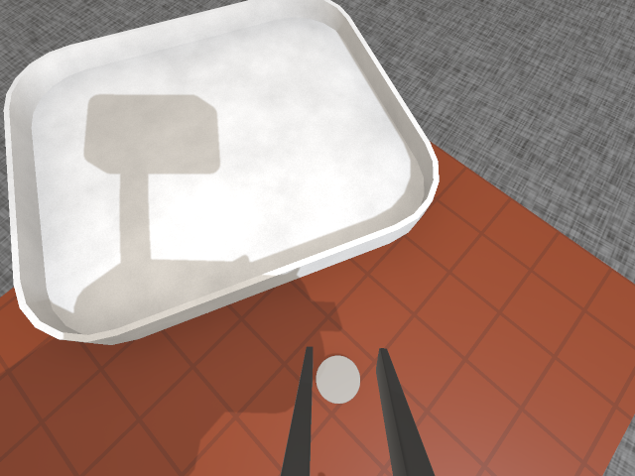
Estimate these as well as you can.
Prompt: what is distance of the tray at [202, 166] to the camera
A rough figure will do.
Response: 224 mm, roughly.

Prompt: From where this photo was taken, how far away is the coin at [337, 379]? A rough figure will do.
Response: Somewhere near 175 mm.

Prompt: The spot at [407, 100] and the spot at [472, 263]: which one is nearer to the camera?
Response: It looks like the spot at [472, 263] is nearer.

Prompt: Is the spot at [626, 16] located more distant from the camera compared to the spot at [558, 351]? Yes or no?
Response: Yes.

Prompt: Can you estimate how far the coin at [337, 379] is from the spot at [56, 92]? A rough figure will do.
Response: roughly 286 mm

Prompt: Checking: how far is the tray at [202, 166] from the spot at [472, 263]? A rough figure will do.
Response: 186 mm or so.

Prompt: At what distance from the camera does the spot at [604, 249] appear? A rough figure will do.
Response: Estimated at 207 mm.

